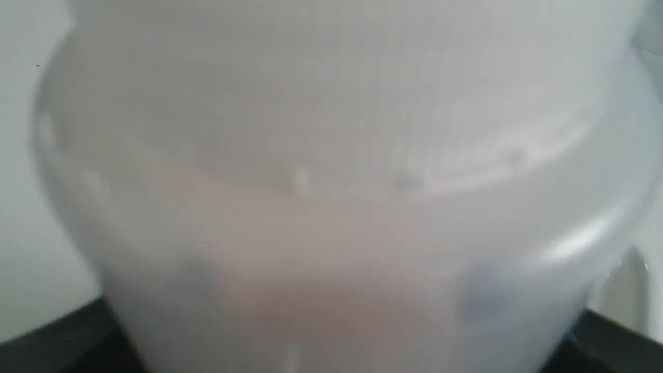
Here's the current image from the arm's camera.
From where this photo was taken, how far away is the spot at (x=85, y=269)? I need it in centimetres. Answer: 20.3
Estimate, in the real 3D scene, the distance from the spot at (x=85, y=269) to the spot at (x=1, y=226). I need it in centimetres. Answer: 4.9
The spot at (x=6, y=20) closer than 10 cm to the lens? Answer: No
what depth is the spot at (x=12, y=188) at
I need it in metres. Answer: 0.230
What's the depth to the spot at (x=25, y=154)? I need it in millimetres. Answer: 246
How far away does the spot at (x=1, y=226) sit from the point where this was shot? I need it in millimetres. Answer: 214
